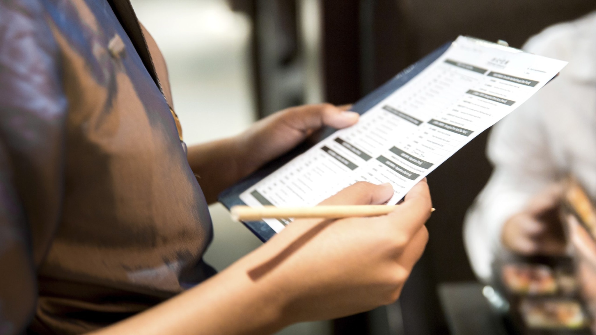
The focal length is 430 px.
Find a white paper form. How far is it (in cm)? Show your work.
Position in the image: (412, 127)
Edge pixels: (252, 206), (557, 60)
Apparent size = sqrt((557 - 252)**2 + (206 - 60)**2) = 338 px
True size ~ 30.2 cm
Distance = focal length * true size / apparent size = 430 * 30.2 / 338 = 38.4 cm
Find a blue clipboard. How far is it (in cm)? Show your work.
Position in the image: (276, 164)
Edge pixels: (228, 208), (450, 42)
Apparent size = sqrt((450 - 228)**2 + (208 - 42)**2) = 277 px
True size ~ 29.1 cm
Distance = focal length * true size / apparent size = 430 * 29.1 / 277 = 45.2 cm
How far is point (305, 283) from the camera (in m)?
0.282
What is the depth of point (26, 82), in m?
0.218
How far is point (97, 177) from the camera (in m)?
0.253
